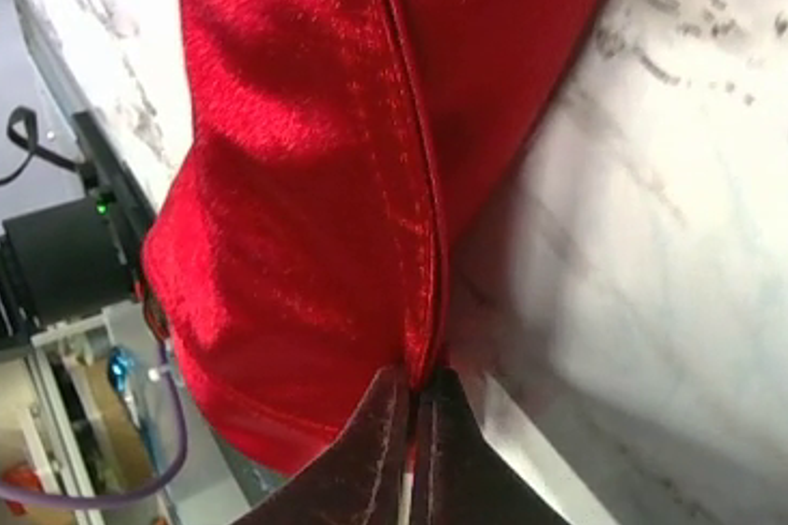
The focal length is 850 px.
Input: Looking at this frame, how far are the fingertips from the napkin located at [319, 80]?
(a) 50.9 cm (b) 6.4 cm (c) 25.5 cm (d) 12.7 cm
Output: b
